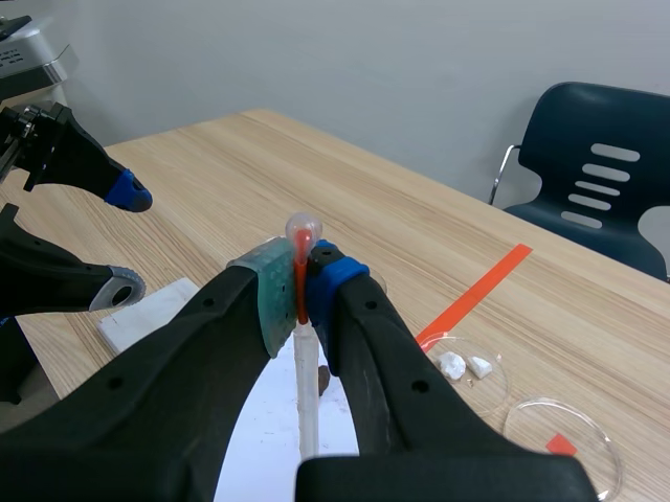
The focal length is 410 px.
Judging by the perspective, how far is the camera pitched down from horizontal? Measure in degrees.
37

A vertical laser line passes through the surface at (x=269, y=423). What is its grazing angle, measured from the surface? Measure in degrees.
89

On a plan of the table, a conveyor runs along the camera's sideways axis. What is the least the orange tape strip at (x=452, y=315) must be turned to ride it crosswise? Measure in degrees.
44

